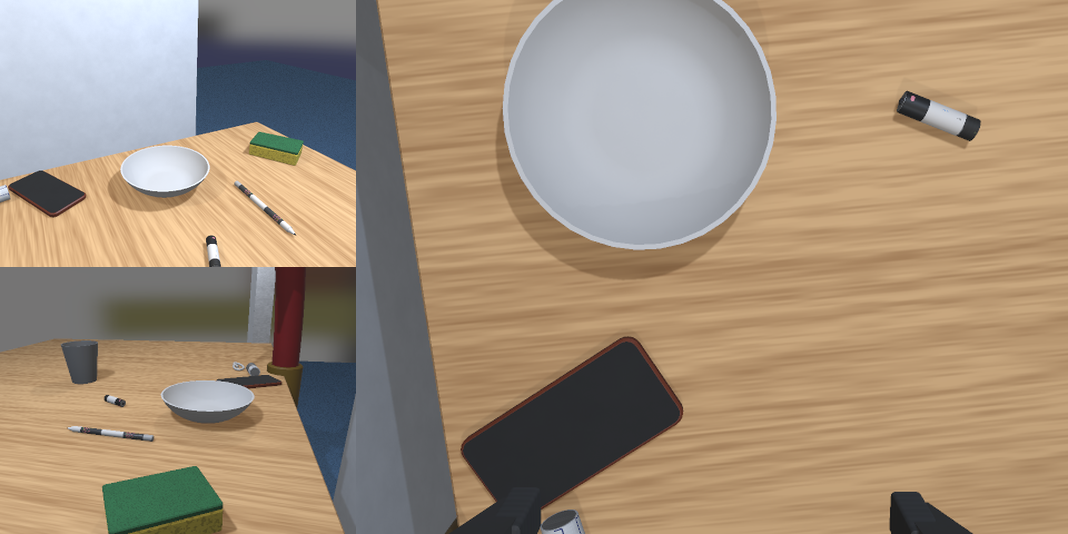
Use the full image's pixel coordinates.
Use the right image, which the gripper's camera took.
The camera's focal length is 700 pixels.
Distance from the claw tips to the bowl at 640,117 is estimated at thirteen inches.
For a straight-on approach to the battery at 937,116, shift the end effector five inches right and four inches up.
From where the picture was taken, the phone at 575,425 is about eighteen inches away.
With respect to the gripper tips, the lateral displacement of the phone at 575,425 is four inches left.
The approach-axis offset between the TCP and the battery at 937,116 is thirteen inches.
